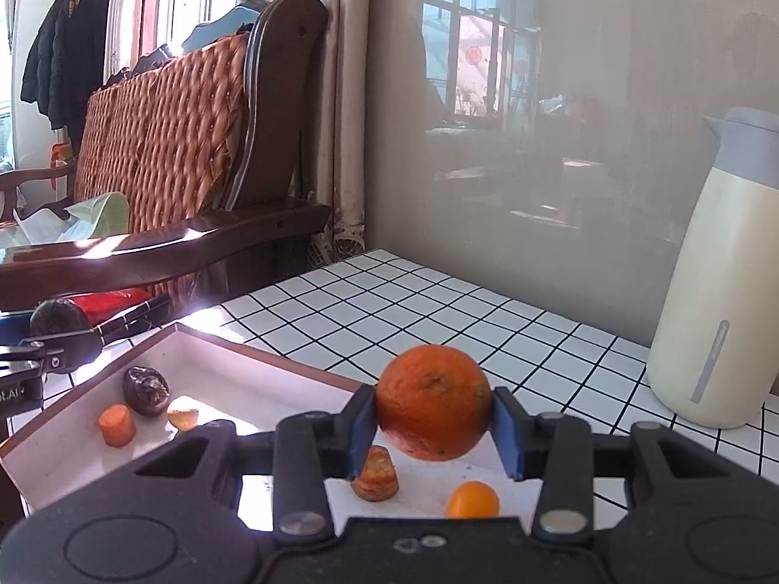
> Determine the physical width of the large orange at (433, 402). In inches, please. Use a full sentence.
A grasp on the large orange at (433, 402) requires a jaw opening of about 1.3 in.
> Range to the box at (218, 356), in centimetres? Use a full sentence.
In this image, the depth of the box at (218, 356) is roughly 34.0 cm.
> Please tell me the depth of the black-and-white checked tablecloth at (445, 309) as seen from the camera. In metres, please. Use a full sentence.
The camera sees the black-and-white checked tablecloth at (445, 309) at a depth of 0.512 m.
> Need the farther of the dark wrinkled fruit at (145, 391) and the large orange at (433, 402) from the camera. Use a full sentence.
Of the dark wrinkled fruit at (145, 391) and the large orange at (433, 402), the more remote from the camera is the dark wrinkled fruit.
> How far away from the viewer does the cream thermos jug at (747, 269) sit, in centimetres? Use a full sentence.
From the lens, the cream thermos jug at (747, 269) is about 28.0 cm away.
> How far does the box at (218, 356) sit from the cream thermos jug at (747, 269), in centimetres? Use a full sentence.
Between the cream thermos jug at (747, 269) and the box at (218, 356), the distance is 43.2 cm.
